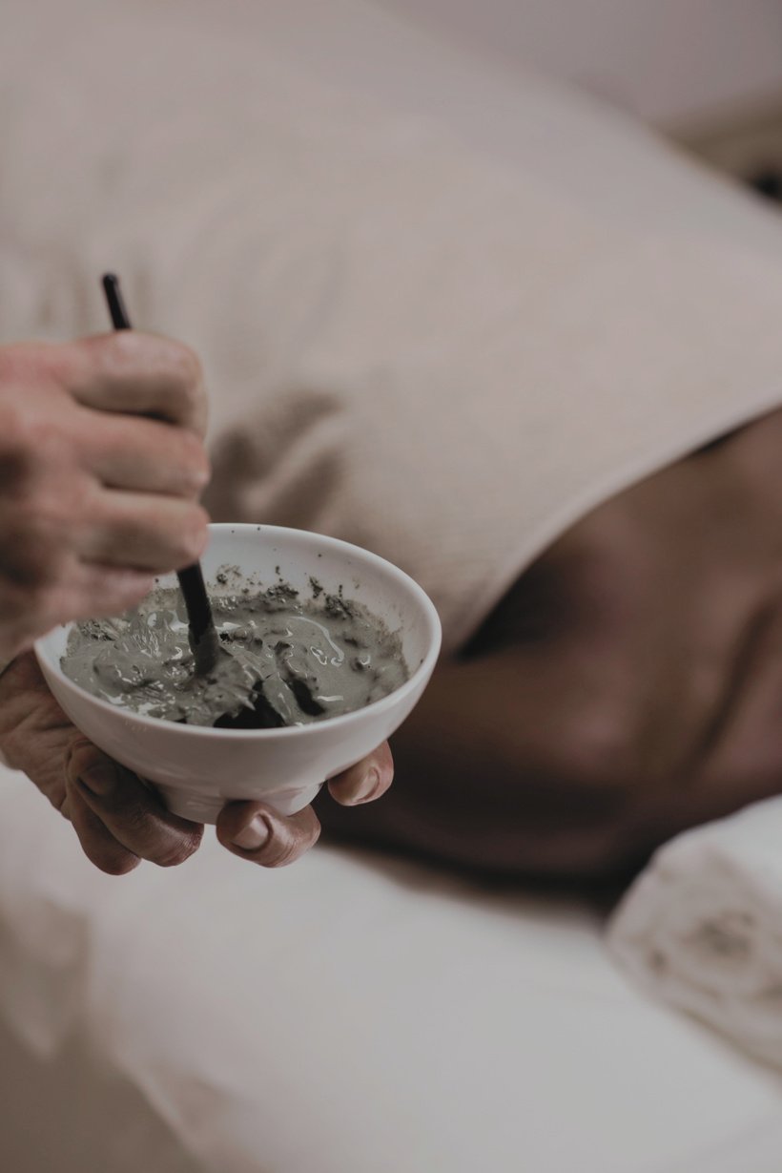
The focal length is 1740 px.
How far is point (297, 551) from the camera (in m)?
0.559
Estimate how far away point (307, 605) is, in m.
0.558
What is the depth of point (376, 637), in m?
0.549
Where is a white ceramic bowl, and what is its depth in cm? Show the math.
Position in the image: (275, 749)
Edge pixels: (131, 767), (422, 592)
Span in pixels = √((422 − 131)² + (767 − 592)²) = 340 px
Physical span ≈ 10.1 cm
Depth = focal length × physical span ÷ span in pixels = 1740 × 10.1 ÷ 340 = 51.7 cm
